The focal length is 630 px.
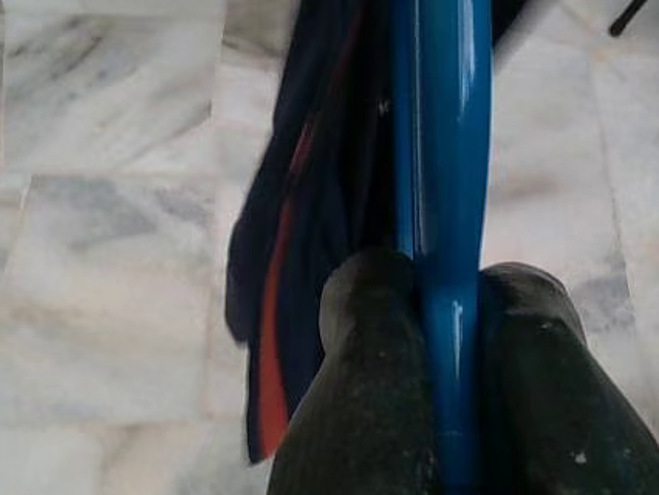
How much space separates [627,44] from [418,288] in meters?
1.218

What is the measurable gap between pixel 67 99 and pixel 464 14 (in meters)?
1.054

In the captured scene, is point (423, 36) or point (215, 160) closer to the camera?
point (423, 36)

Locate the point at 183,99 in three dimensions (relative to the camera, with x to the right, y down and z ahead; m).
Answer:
(-0.229, -0.234, 1.021)

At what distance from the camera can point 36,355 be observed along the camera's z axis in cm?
84.4

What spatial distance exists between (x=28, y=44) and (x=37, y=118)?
15.2cm

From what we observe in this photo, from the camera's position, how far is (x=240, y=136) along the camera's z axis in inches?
39.08

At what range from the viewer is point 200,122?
1.002 metres

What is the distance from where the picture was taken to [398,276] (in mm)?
82

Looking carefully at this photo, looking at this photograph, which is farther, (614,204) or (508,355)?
(614,204)

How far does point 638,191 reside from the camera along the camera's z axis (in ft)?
3.186

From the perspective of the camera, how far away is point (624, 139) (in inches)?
39.91

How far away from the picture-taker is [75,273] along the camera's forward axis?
2.930 feet

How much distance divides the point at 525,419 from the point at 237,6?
1150mm

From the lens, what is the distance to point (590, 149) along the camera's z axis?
1.002 meters

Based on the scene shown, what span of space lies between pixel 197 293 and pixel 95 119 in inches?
13.22

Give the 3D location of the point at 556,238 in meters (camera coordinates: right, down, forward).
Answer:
(0.348, -0.013, 0.930)

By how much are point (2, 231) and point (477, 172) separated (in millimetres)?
968

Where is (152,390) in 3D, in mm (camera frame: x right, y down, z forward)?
(-225, 185, 824)

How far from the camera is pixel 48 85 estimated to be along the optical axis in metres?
1.030

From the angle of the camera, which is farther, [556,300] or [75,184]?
[75,184]
